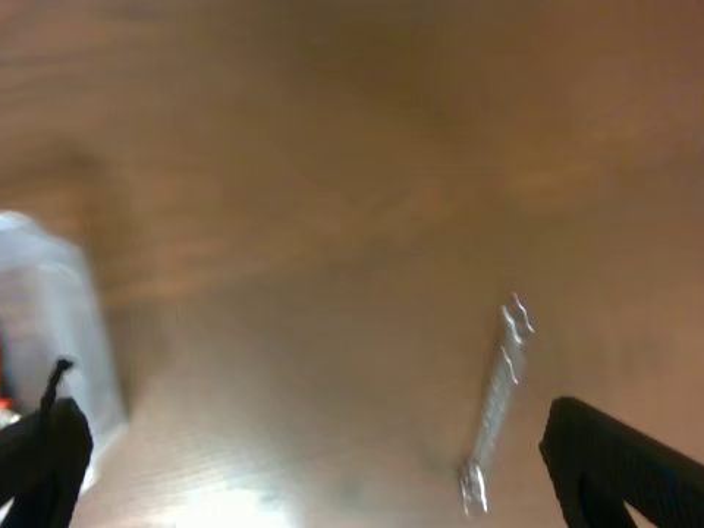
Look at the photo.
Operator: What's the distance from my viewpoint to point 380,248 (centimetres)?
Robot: 41.5 cm.
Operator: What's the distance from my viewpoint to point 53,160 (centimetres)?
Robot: 38.7 cm.
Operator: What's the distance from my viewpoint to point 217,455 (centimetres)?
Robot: 38.7 cm.
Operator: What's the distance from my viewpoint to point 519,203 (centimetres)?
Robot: 43.3 cm.
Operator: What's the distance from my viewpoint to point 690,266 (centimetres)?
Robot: 44.8 cm.
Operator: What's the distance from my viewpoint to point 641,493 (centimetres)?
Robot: 7.3 cm.
